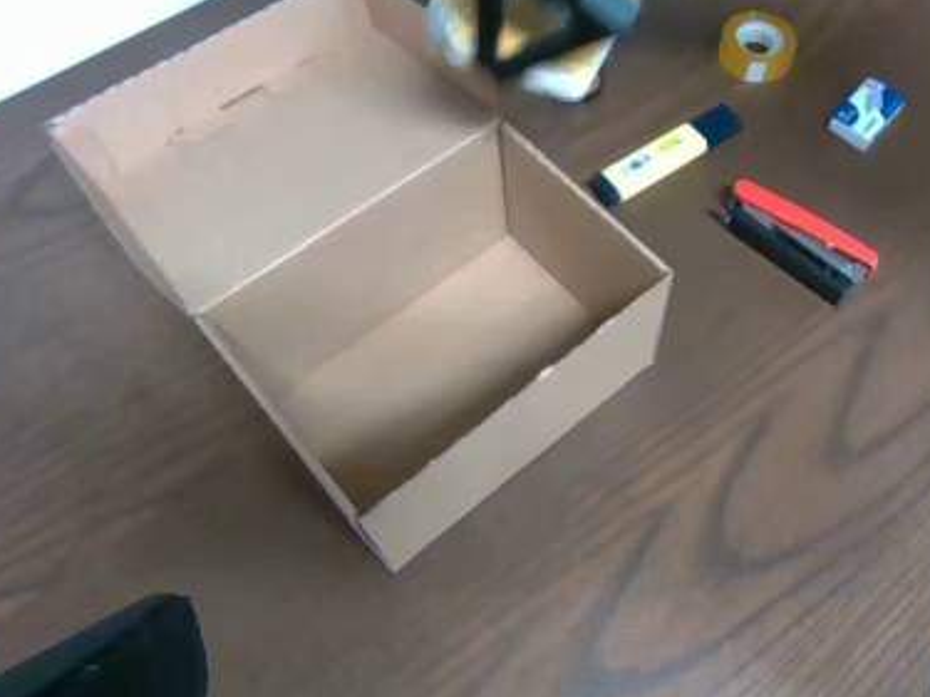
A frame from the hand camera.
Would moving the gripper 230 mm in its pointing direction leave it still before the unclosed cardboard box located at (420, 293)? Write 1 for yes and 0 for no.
1
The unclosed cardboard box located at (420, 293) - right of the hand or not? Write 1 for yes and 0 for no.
0
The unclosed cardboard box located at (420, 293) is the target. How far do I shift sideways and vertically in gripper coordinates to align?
left by 92 mm, down by 115 mm
